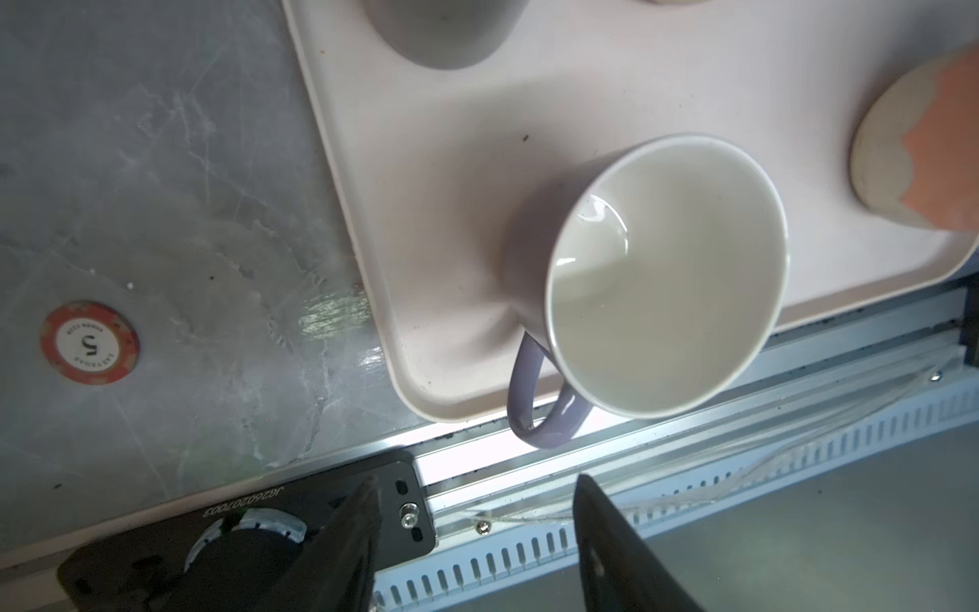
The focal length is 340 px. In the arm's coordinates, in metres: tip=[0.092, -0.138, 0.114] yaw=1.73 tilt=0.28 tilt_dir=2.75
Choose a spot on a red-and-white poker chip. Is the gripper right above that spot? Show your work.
Red-and-white poker chip: at (89, 345)
Where the gripper would land: (445, 352)
Gap right in the image: about -0.175 m
Gap up in the image: about 0.012 m
Image right, in the arm's axes = (cos(yaw), sin(yaw)) = (cos(1.73), sin(1.73)) = (-0.159, 0.987)
Image up, in the arm's axes = (-sin(yaw), cos(yaw)) = (-0.987, -0.159)
Move = gap right * image right + gap up * image up = -0.175 * (-0.159, 0.987) + 0.012 * (-0.987, -0.159) = (0.016, -0.175) m
Target = tip + move = (0.092, -0.138) + (0.016, -0.175) = (0.108, -0.313) m
Length of the move = sqrt(0.016^2 + (-0.175)^2) = 0.176 m
Lined up (within 0.02 m)? 0.176 >= 0.02, so no
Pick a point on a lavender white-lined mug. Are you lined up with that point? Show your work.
Lavender white-lined mug: at (647, 251)
Where the gripper would land: (445, 352)
Gap right in the image: about 0.105 m
Gap up in the image: about 0.054 m
Image right, in the arm's axes = (cos(yaw), sin(yaw)) = (cos(1.73), sin(1.73)) = (-0.159, 0.987)
Image up, in the arm's axes = (-sin(yaw), cos(yaw)) = (-0.987, -0.159)
Move = gap right * image right + gap up * image up = 0.105 * (-0.159, 0.987) + 0.054 * (-0.987, -0.159) = (-0.070, 0.095) m
Target = tip + move = (0.092, -0.138) + (-0.070, 0.095) = (0.022, -0.043) m
Length of the move = sqrt((-0.070)^2 + 0.095^2) = 0.118 m
Lined up (within 0.02 m)? 0.118 >= 0.02, so no
